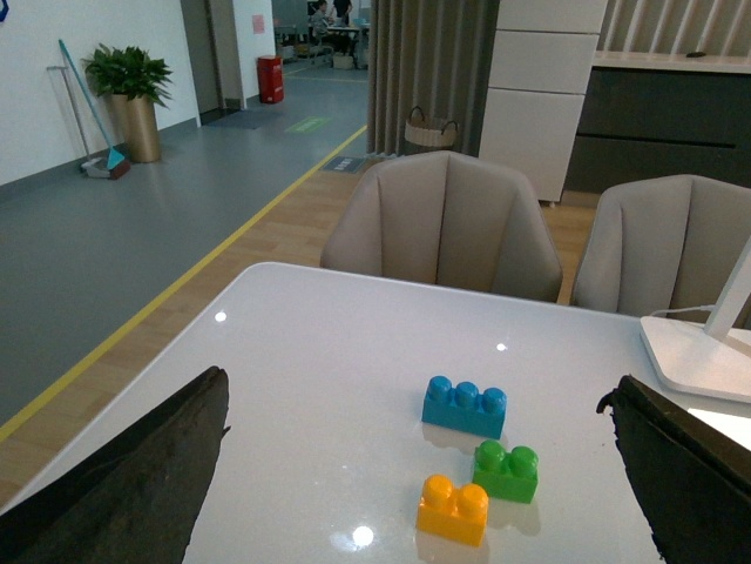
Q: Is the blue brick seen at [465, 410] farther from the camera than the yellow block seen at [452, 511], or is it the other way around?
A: blue brick
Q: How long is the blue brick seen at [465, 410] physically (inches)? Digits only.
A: 3.6
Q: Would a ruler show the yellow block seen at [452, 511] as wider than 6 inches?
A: no
